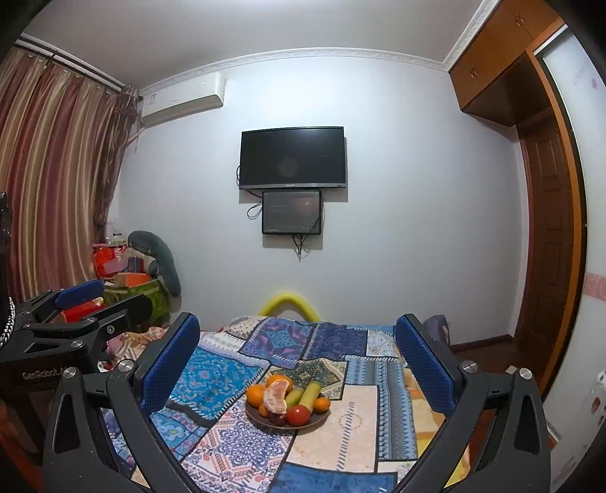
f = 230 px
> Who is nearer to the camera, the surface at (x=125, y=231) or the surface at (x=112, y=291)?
Going with the surface at (x=112, y=291).
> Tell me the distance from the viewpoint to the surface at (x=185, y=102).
I'd estimate 1.48 meters.
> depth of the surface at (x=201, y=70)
Estimated at 1.55 meters.
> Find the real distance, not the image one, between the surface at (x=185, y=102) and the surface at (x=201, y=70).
That's roughly 0.46 meters.
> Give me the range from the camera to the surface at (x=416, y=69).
Depth: 1.35 meters.
